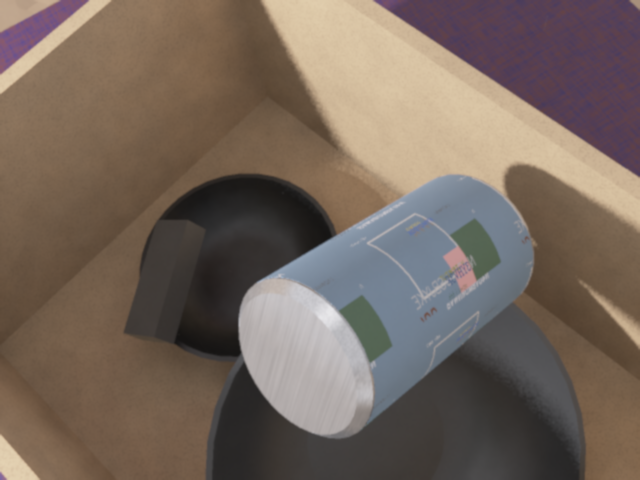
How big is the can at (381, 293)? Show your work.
Actual size ≈ 13.2 cm
Edges: (263, 394), (501, 193)
Apparent size = √((501 − 263)² + (394 − 193)²) = 312 px
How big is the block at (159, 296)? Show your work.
Actual size ≈ 7.1 cm
Edges: (147, 340), (182, 220)
Apparent size = √((182 − 147)² + (340 − 220)²) = 125 px
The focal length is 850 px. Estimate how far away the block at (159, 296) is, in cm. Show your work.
Depth = focal length × actual size ÷ apparent size = 850 × 7.1 ÷ 125 = 48.3 cm
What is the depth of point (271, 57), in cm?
53.2
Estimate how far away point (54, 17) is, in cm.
64.7
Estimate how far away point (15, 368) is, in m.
0.529
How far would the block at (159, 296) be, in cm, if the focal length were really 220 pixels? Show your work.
Depth = focal length × actual size ÷ apparent size = 220 × 7.1 ÷ 125 = 12.5 cm
